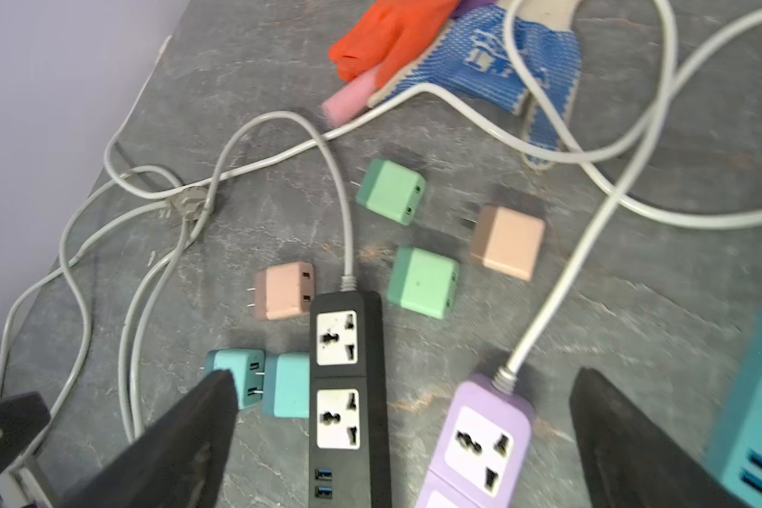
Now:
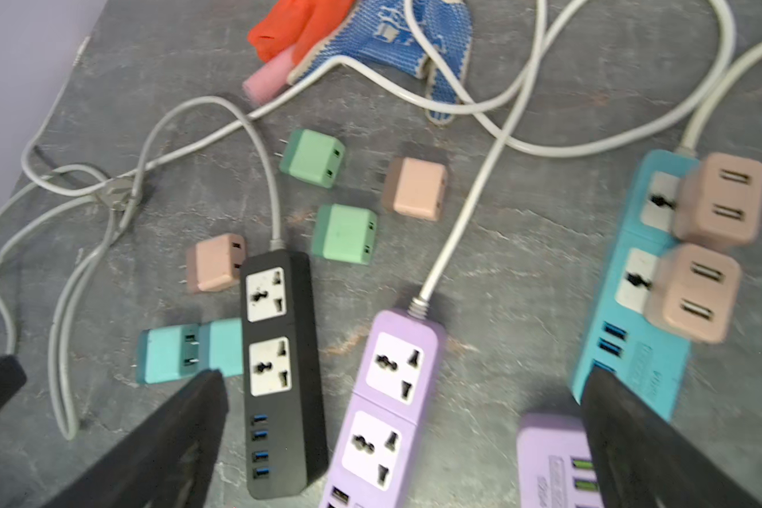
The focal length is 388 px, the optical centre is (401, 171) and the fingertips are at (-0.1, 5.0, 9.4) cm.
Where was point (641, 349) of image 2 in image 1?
out of view
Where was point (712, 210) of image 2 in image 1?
out of view
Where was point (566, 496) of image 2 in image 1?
out of view
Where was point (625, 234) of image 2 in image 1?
out of view
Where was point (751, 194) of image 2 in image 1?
out of view
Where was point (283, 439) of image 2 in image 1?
[349, 502]
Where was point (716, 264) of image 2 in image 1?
out of view
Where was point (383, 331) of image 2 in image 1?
[465, 405]
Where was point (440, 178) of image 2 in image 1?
[539, 235]
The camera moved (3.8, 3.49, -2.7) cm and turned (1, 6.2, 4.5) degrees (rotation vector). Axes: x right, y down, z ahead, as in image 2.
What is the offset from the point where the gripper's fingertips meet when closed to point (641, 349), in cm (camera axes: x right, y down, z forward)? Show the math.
Same point in image 1: out of view, so can't triangulate
Depth by eye ≈ 22.6 cm
Right of the camera ≈ 14.0 cm
Down from the camera ≈ 9.8 cm
From the fingertips = (right, down, depth) - fingertips = (14.0, 9.8, 22.6) - (-0.1, 5.0, 9.4) = (14.1, 4.8, 13.2) cm
Would the fingertips close on that exact spot? no
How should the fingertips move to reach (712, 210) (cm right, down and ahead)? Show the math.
Same point in image 1: out of view, so can't triangulate
Depth by eye ≈ 19.6 cm
Right of the camera ≈ 15.7 cm
Down from the camera ≈ 1.8 cm
From the fingertips = (right, down, depth) - fingertips = (15.7, 1.8, 19.6) - (-0.1, 5.0, 9.4) = (15.8, -3.2, 10.2) cm
Would the fingertips close on that exact spot? no
